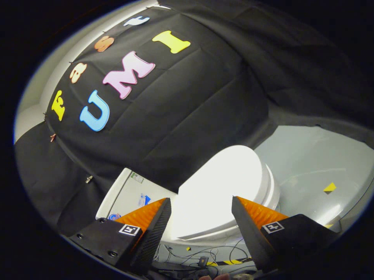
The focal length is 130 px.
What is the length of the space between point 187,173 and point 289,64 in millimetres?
1194

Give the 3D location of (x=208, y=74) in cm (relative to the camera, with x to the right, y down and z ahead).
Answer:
(12.9, -51.7, 76.5)

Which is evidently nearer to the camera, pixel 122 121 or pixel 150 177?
pixel 122 121

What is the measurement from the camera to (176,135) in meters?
0.897

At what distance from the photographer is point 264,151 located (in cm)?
80.1

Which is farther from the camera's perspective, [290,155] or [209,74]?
[209,74]

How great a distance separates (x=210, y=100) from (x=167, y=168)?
2.204ft

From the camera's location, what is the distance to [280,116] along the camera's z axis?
839 mm

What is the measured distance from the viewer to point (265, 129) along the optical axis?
0.914 m

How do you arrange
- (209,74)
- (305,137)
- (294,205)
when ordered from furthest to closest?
(209,74) > (305,137) > (294,205)

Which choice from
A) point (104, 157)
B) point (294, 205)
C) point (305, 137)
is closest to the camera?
point (294, 205)

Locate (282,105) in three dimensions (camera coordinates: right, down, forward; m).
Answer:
(0.757, -0.335, 0.783)

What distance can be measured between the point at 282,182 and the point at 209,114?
68.6 cm

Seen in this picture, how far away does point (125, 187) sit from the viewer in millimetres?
458

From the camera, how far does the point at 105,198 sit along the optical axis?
0.348 meters

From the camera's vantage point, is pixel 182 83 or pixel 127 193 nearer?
pixel 127 193

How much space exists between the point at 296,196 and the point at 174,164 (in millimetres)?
861

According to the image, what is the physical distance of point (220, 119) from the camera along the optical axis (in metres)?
0.880

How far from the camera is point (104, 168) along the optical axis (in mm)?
969

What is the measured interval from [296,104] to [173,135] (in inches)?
38.06

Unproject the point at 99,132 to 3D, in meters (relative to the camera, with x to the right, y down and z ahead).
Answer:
(-0.713, -0.078, 0.858)

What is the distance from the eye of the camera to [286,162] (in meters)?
0.575

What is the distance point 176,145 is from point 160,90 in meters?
0.456
